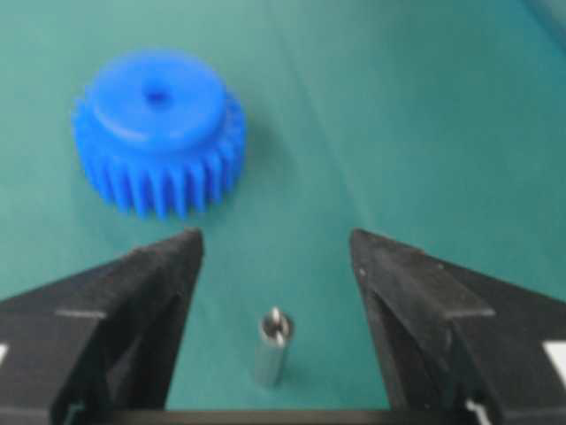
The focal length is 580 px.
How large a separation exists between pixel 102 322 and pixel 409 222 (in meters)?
0.219

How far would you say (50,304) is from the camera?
3.67 inches

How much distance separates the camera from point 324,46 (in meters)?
0.363

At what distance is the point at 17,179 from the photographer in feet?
0.913

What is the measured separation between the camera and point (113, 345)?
0.300ft

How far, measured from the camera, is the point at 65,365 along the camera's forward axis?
7.8 cm

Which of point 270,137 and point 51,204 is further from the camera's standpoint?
point 270,137

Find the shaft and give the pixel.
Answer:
(272, 348)

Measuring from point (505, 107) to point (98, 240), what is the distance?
0.804 feet

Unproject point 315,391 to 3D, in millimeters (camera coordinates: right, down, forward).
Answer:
(14, 69, 231)

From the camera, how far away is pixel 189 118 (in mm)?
252

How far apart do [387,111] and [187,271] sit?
8.90 inches

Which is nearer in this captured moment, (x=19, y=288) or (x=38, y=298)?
(x=38, y=298)

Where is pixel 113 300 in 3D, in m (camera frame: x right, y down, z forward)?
(-0.028, 0.013, 0.096)

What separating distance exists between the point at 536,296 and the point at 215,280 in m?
0.177

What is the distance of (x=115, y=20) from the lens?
35.9 cm

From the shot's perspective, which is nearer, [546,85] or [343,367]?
[343,367]

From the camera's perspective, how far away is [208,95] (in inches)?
10.32
